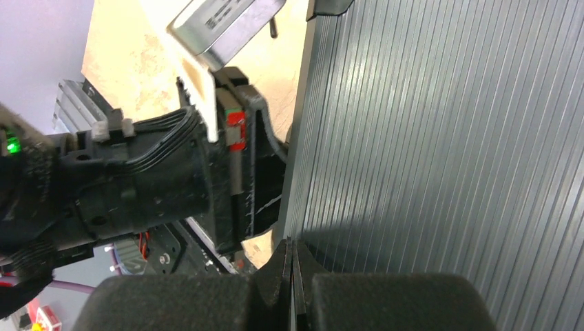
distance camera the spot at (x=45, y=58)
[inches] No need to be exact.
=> 18 in.
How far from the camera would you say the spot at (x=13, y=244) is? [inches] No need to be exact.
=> That's 5 in.
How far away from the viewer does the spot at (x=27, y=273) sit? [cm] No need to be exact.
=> Somewhere near 13 cm.
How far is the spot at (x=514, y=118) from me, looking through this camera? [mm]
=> That's 102 mm.
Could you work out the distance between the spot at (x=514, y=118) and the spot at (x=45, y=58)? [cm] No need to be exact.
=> It's about 61 cm.
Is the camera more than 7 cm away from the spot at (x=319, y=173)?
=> yes
